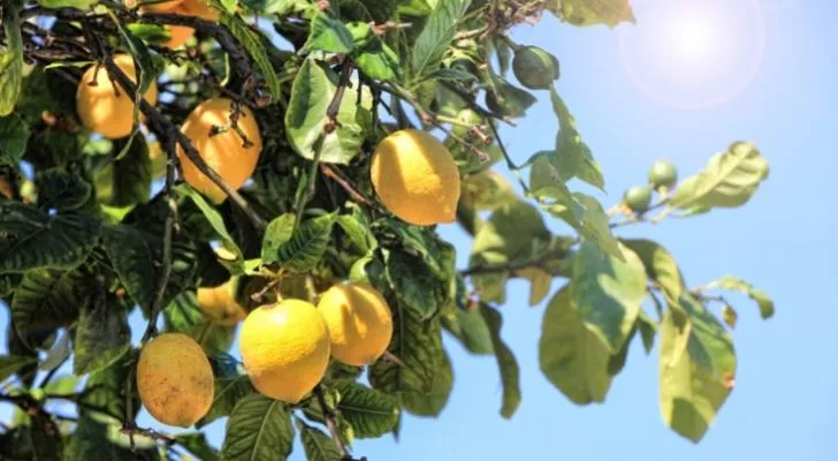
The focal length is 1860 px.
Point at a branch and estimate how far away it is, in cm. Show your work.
Location: (184, 143)
Edges: (105, 60), (264, 227)
Span in the image = √((264 − 105)² + (227 − 60)²) = 231 px
Actual span ≈ 16.1 cm
Distance from the camera = focal length × actual span / span in the image = 1860 × 16.1 / 231 = 129.6 cm
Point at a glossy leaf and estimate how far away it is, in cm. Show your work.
Location: (694, 369)
Edges: (693, 440), (695, 300)
Span in the image = √((695 − 693)² + (440 − 300)²) = 140 px
Actual span ≈ 12.5 cm
Distance from the camera = focal length × actual span / span in the image = 1860 × 12.5 / 140 = 166.1 cm
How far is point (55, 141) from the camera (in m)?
1.57
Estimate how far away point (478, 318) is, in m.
1.79
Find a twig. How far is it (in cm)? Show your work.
Location: (330, 421)
Edges: (317, 385), (344, 459)
Span in the image = √((344 − 317)² + (459 − 385)²) = 79 px
Actual span ≈ 5.4 cm
Distance from the camera = focal length × actual span / span in the image = 1860 × 5.4 / 79 = 127.1 cm
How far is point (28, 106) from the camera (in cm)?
154.6
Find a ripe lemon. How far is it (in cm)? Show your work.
Location: (220, 146)
Edges: (218, 202), (222, 98)
Span in the image = √((222 − 218)² + (202 − 98)²) = 104 px
Actual span ≈ 7.3 cm
Distance from the camera = focal length × actual span / span in the image = 1860 × 7.3 / 104 = 130.6 cm
